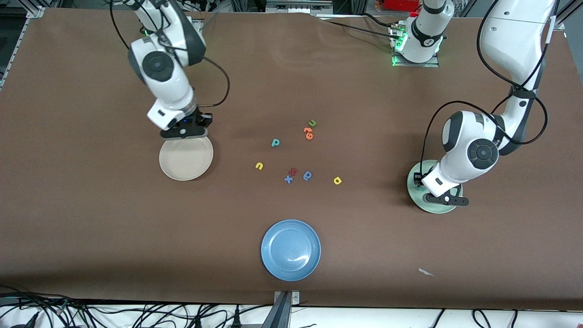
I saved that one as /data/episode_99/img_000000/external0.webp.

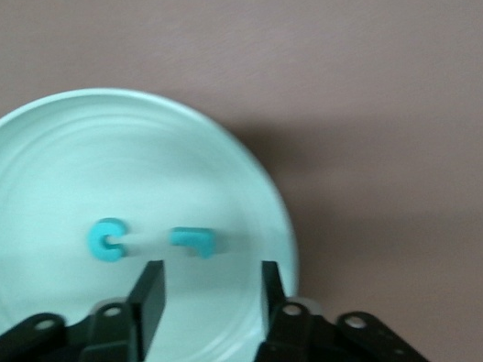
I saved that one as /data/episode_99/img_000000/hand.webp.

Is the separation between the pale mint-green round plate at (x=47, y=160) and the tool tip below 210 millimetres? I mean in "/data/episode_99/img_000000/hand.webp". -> Yep
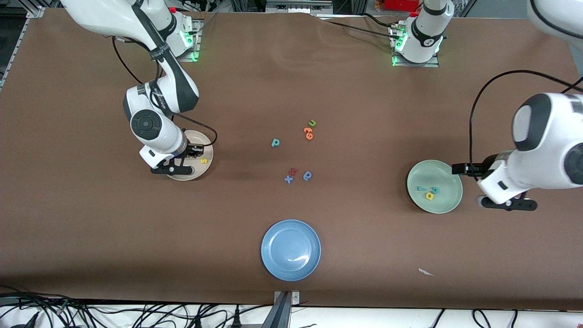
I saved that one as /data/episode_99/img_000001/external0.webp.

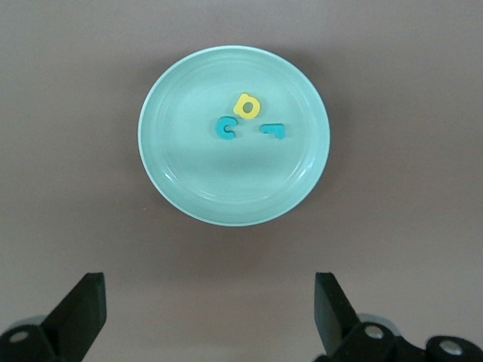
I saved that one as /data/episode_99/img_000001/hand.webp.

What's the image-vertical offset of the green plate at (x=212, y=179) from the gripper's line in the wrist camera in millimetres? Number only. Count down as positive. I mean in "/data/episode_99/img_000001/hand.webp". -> -4
